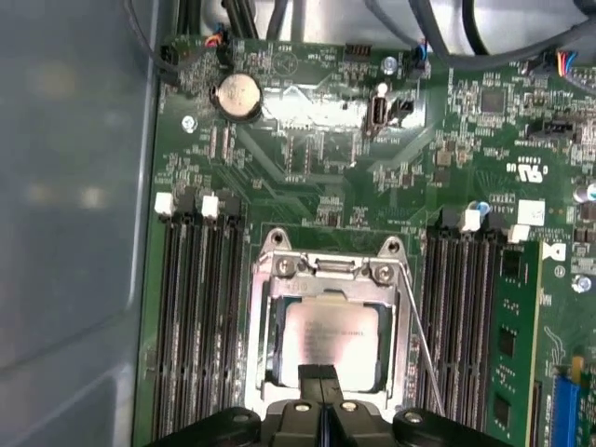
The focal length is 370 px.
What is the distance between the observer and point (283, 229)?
0.177m

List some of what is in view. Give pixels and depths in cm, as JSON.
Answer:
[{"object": "metal socket", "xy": [271, 280], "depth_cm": 17.1}, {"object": "thin metal lever", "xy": [426, 347], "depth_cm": 17.5}, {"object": "cpu", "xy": [331, 338], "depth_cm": 16.9}, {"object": "green board", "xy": [307, 150], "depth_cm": 17.8}]

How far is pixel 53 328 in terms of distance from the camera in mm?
116

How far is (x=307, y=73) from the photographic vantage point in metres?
0.179

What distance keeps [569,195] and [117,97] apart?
0.689ft

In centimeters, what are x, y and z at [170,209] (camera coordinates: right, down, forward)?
(-5.5, -0.8, 16.1)

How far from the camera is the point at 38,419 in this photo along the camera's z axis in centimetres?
11.3

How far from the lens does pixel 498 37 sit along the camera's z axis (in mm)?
192

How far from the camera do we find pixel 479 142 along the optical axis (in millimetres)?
178

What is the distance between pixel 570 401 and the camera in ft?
0.549

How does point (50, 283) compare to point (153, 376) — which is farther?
point (153, 376)

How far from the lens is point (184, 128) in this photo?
17.8 cm

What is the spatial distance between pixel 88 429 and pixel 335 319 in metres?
0.110

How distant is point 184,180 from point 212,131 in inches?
1.06

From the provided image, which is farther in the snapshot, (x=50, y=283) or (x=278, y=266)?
(x=278, y=266)

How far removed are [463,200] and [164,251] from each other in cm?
14.5

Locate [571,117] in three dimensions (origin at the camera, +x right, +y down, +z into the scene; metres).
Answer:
(0.134, -0.054, 0.178)
